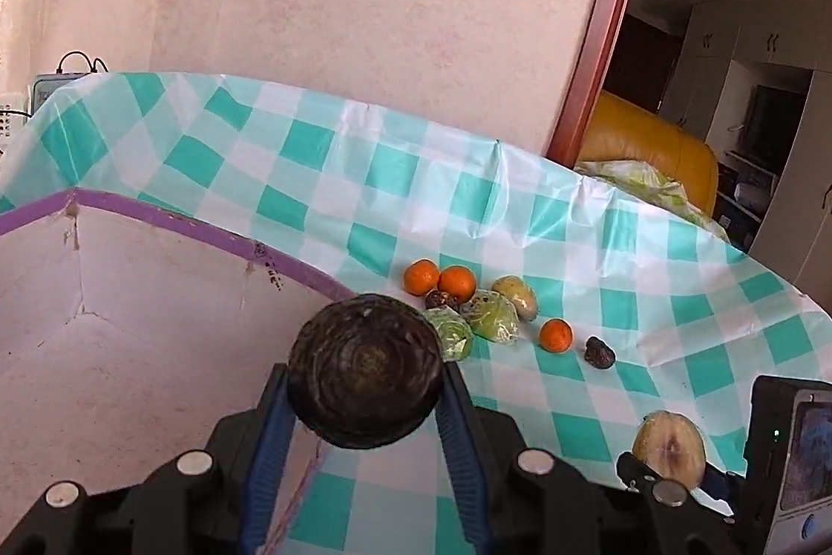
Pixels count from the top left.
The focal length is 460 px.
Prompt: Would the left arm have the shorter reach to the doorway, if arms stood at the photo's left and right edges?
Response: no

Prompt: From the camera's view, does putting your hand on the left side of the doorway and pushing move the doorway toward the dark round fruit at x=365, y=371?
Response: no

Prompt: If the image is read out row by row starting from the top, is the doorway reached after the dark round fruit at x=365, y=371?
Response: no

